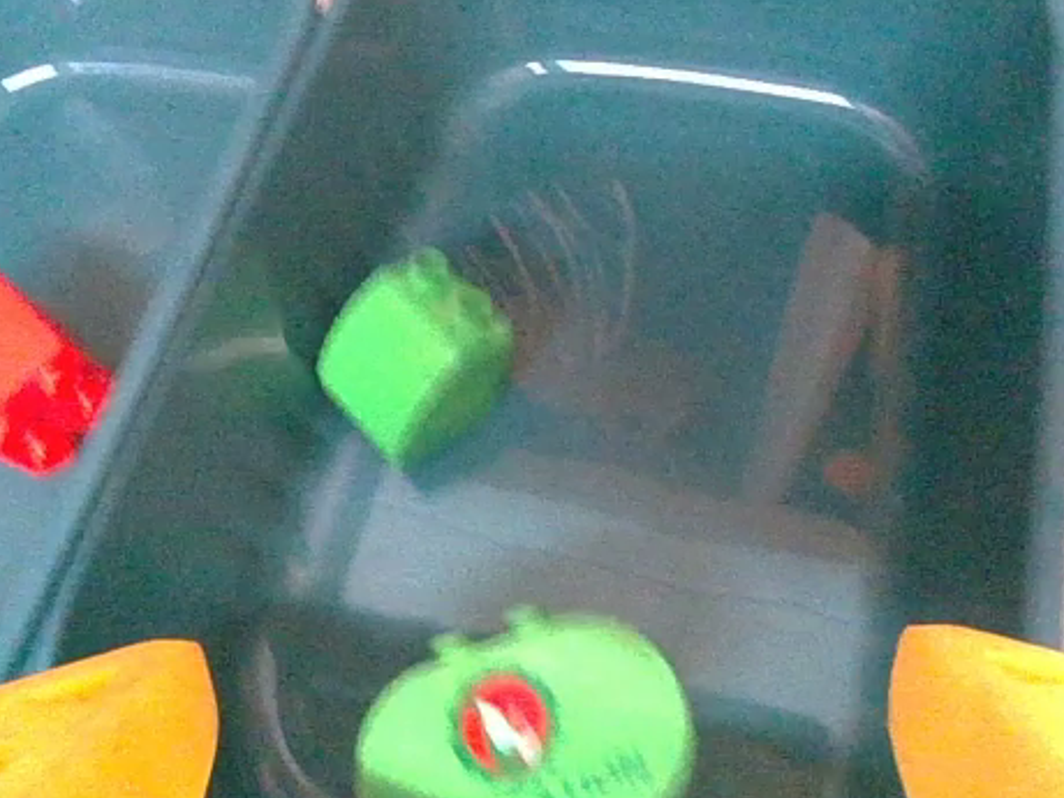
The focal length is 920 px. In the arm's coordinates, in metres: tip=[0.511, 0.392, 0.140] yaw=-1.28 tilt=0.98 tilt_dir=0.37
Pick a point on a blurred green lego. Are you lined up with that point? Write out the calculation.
Blurred green lego: pixel (516, 743)
Spot straight below the gripper: (603, 762)
Offset right in the picture ≈ -0.016 m
Offset up in the picture ≈ 0.004 m
Picture right, in the arm's axes = (cos(yaw), sin(yaw)) = (cos(-1.28), sin(-1.28)) = (0.287, -0.958)
Picture up, in the arm's axes = (-sin(yaw), cos(yaw)) = (0.958, 0.287)
Move = offset right × picture right + offset up × picture up = -0.016 × (0.287, -0.958) + 0.004 × (0.958, 0.287) = (-0.001, 0.016) m
Target = tip + move = (0.511, 0.392) + (-0.001, 0.016) = (0.510, 0.408) m
Distance to move = √((-0.001)² + 0.016²) = 0.016 m
Lined up (within 0.02 m)? 0.016 < 0.02, so yes
